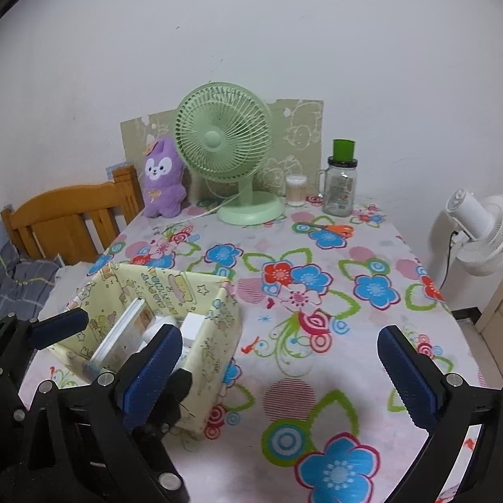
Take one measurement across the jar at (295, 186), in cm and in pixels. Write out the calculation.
Actual size ≈ 8.6 cm
Endpoints: (295, 206), (296, 174)
Apparent size = √((296 − 295)² + (206 − 174)²) = 32 px
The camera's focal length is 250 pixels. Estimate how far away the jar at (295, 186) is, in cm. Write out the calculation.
Depth = focal length × actual size / apparent size = 250 × 8.6 / 32 = 67.2 cm
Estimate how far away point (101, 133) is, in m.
0.56
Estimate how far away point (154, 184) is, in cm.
57.2
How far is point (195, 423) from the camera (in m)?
0.18
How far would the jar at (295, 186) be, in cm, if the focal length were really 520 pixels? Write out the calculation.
Depth = focal length × actual size / apparent size = 520 × 8.6 / 32 = 139.8 cm
